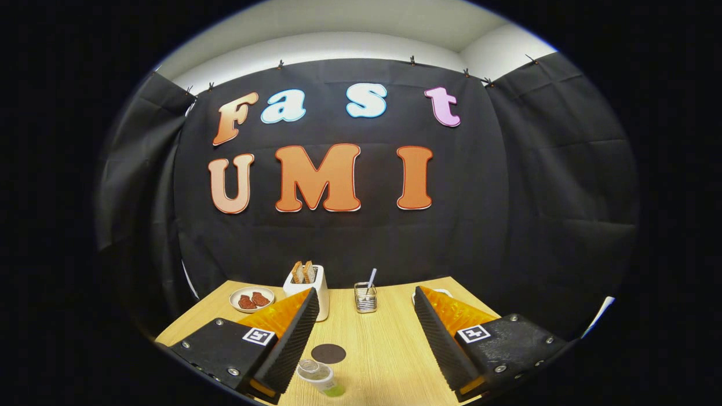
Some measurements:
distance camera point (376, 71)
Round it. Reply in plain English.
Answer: About 77 cm.
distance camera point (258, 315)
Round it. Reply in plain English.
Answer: About 8 cm.
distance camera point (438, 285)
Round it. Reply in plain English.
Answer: About 70 cm.
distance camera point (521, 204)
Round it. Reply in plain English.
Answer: About 70 cm.
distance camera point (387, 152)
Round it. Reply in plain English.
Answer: About 76 cm.
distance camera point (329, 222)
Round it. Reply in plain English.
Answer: About 75 cm.
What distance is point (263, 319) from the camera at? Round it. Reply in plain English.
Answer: It's roughly 8 cm from the lens.
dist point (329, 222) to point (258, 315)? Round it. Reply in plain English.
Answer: Just about 66 cm.
